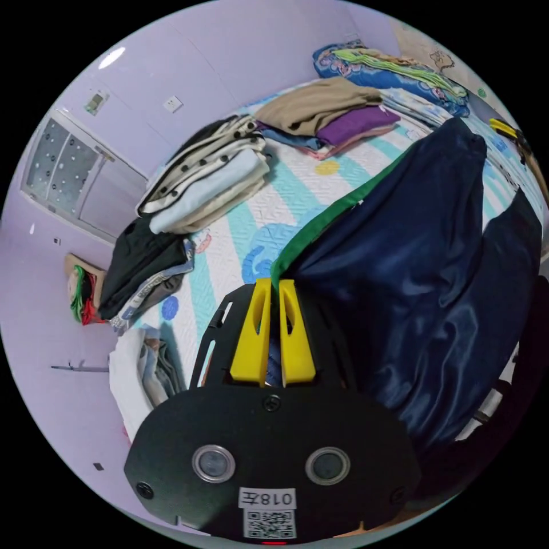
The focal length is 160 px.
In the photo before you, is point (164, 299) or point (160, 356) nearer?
point (160, 356)

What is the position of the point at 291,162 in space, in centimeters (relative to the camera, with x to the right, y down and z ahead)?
(6.1, -48.7, 56.7)

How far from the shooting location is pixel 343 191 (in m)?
0.451

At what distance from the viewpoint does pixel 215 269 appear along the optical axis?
21.17 inches

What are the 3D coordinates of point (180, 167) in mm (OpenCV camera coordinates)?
(-348, -408, 441)

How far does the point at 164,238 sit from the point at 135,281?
215mm

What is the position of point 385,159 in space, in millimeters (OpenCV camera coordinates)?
(411, -456, 426)

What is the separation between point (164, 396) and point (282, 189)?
80.3 centimetres

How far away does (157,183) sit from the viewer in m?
0.436

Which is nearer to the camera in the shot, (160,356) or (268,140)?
(160,356)

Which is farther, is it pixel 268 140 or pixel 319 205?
pixel 268 140

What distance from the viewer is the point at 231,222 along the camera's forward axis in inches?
22.88

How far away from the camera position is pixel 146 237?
0.538 meters

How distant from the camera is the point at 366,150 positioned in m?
0.464

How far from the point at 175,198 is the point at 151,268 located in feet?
0.917

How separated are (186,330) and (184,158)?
0.615 m

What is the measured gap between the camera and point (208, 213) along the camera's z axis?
566 mm

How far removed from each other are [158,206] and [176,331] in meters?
0.475

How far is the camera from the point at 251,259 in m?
0.500

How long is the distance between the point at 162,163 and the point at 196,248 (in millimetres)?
1831

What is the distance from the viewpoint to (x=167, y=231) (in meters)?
0.540
